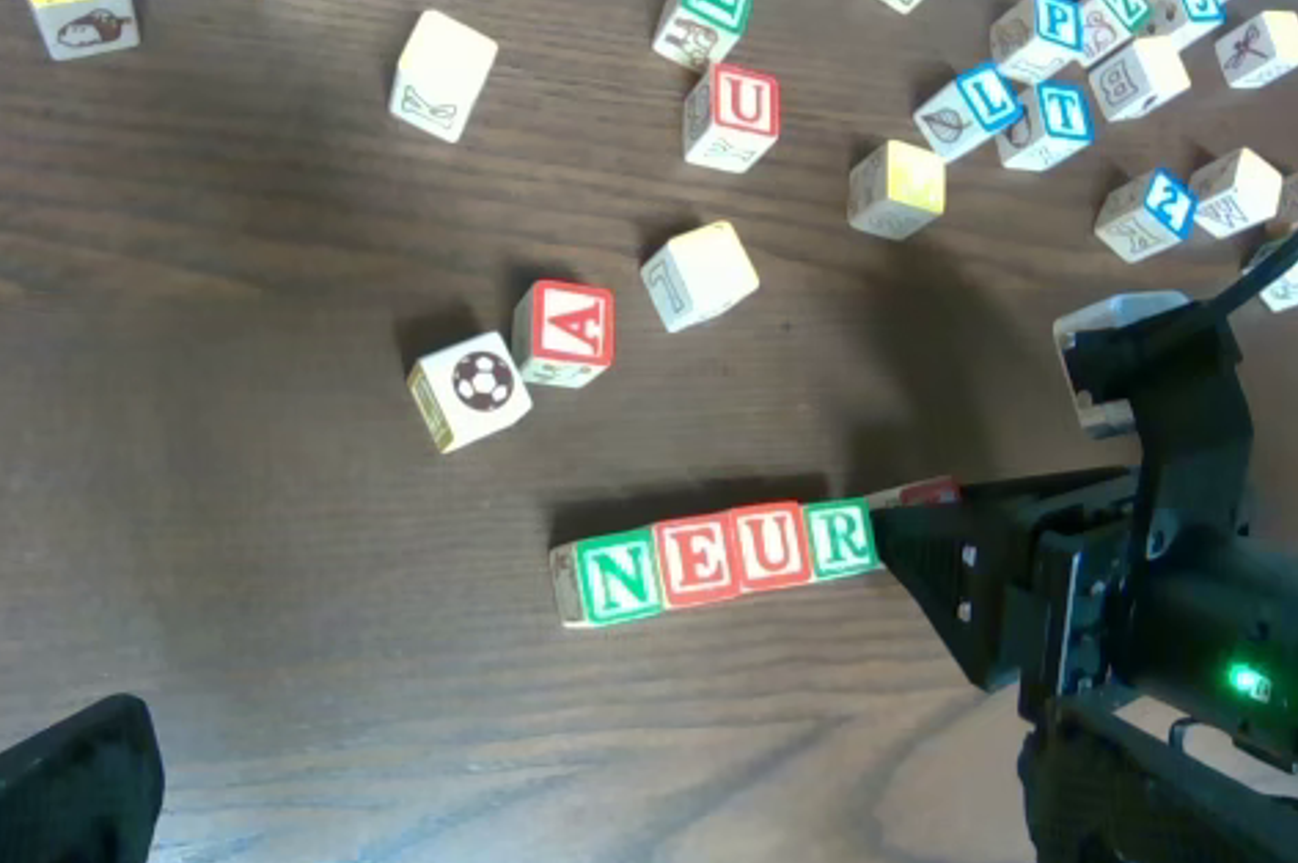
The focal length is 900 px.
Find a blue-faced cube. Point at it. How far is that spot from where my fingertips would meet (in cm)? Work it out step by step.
Where the fingertips would meet: at (575, 749), depth ≈ 9.5 cm
Blue-faced cube: at (1051, 133), depth ≈ 42.5 cm
Ahead = object depth - fingertip depth = 42.5 - 9.5 = 33.0 cm
Right of the fingertips ≈ 22.5 cm
Down from the fingertips ≈ -17.8 cm
Distance = sqrt(ahead^2 + right^2 + down^2) = sqrt(33.0^2 + 22.5^2 + (-17.8)^2) = 43.7 cm
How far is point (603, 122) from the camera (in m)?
0.377
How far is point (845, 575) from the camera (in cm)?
33.5
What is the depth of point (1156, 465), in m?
0.259
